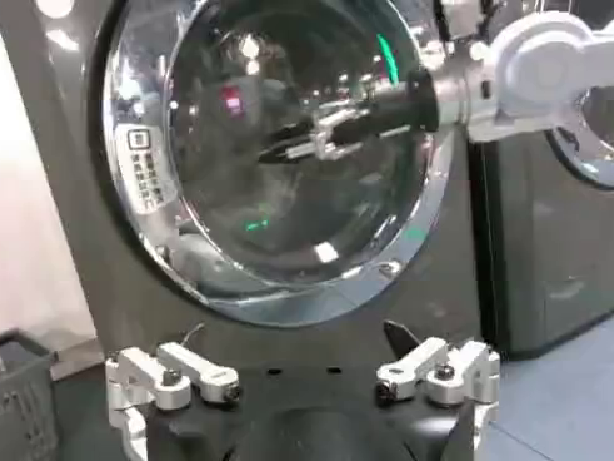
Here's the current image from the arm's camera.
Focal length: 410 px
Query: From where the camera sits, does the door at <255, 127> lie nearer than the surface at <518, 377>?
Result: Yes.
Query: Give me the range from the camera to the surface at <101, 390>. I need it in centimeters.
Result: 109.4 centimeters.
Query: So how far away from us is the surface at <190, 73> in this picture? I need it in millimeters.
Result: 498 millimeters.
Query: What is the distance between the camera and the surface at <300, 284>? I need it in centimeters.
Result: 55.9 centimeters.
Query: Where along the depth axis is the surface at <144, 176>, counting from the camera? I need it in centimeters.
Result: 46.1 centimeters.
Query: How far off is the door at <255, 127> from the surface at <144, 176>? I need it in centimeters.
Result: 17.3 centimeters.
